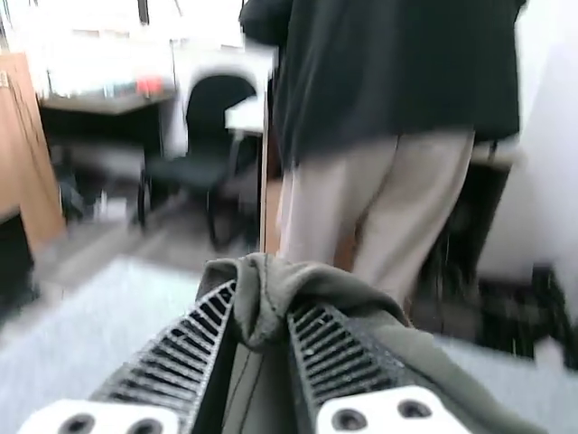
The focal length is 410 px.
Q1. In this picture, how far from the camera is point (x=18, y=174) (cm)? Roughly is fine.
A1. 172 centimeters

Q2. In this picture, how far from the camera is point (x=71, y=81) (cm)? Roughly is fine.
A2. 202 centimeters

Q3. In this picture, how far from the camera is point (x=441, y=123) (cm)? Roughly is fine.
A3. 66 centimeters

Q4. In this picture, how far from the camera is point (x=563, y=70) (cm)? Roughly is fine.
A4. 120 centimeters

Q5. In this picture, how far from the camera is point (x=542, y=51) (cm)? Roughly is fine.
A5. 123 centimeters

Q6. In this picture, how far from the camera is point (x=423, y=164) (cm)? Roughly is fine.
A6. 72 centimeters

